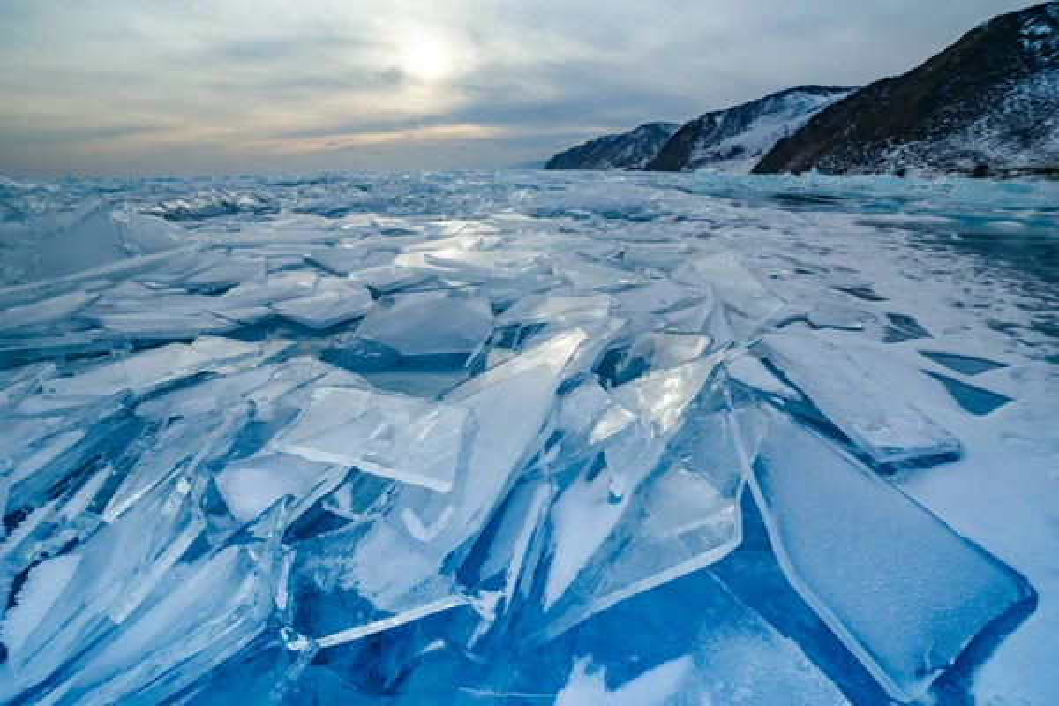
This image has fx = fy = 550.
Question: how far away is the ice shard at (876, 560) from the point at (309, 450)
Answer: Somewhere around 1.55 meters.

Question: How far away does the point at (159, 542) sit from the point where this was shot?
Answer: Maybe 1.47 meters.

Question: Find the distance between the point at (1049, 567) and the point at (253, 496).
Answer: My estimate is 2.15 meters.

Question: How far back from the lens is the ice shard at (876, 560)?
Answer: 1.46 meters.

